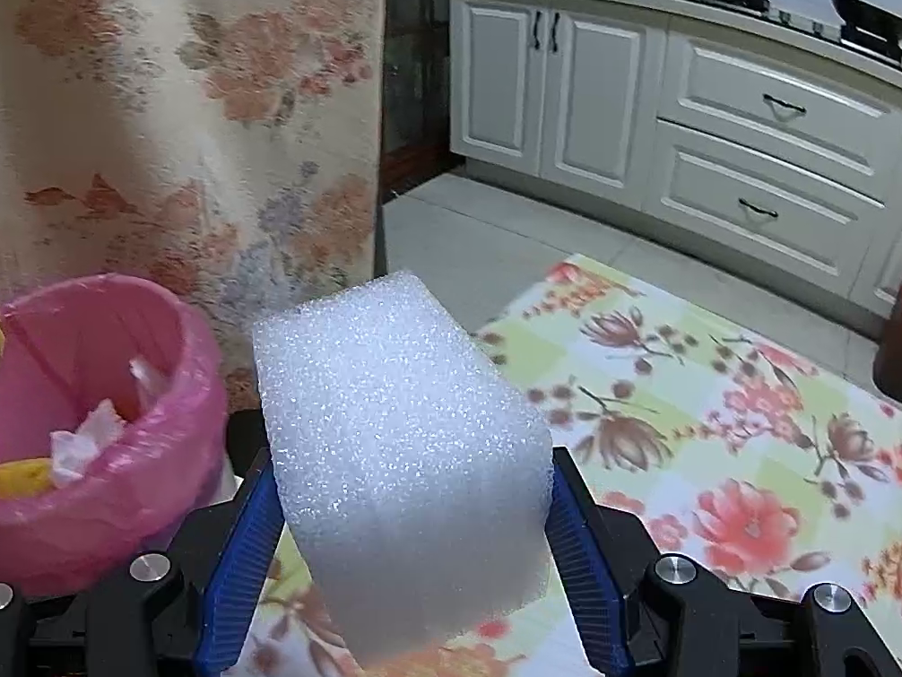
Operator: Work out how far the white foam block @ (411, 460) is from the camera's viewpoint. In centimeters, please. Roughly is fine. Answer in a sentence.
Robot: The camera sees the white foam block @ (411, 460) at a depth of 10cm.
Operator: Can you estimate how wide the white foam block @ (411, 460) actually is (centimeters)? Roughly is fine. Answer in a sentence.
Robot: To grasp the white foam block @ (411, 460), the gripper must open about 5cm.
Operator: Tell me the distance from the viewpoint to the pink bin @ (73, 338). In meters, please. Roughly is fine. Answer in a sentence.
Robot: The pink bin @ (73, 338) lies at roughly 0.40m from the camera.
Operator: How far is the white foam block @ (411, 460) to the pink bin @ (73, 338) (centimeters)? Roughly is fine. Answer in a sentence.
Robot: Measured point to point, the white foam block @ (411, 460) and the pink bin @ (73, 338) are 41cm apart.
